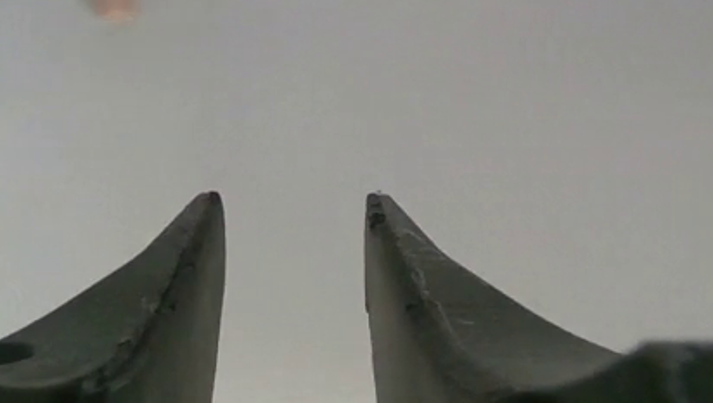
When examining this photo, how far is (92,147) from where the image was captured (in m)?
0.219

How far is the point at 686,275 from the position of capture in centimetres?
30.3

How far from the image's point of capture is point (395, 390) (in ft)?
0.304

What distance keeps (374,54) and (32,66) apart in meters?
0.108

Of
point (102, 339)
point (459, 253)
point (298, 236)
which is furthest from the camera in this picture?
point (459, 253)

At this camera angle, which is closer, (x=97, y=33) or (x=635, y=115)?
(x=97, y=33)

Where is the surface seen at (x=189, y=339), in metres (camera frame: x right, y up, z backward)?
(-0.021, -0.017, -0.093)

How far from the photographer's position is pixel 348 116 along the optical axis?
24.5 centimetres

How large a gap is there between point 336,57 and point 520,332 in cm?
17.1

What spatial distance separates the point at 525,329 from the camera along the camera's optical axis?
0.085 metres

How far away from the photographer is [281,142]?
23.9 centimetres

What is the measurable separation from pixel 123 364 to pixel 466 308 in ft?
0.134

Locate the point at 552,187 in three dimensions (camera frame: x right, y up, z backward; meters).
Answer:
(0.071, 0.006, -0.277)

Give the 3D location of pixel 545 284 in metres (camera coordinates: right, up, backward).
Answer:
(0.068, -0.030, -0.281)

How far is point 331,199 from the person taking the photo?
0.248 metres

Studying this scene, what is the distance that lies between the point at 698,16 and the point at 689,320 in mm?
119

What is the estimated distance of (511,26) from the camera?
26.2 centimetres

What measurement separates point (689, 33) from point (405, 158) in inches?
4.97

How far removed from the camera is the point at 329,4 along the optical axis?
0.238 meters

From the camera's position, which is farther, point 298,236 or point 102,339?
point 298,236

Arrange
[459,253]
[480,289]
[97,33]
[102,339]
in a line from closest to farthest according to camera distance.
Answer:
[102,339] < [480,289] < [97,33] < [459,253]

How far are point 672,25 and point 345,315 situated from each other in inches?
6.51

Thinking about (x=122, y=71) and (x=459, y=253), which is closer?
(x=122, y=71)
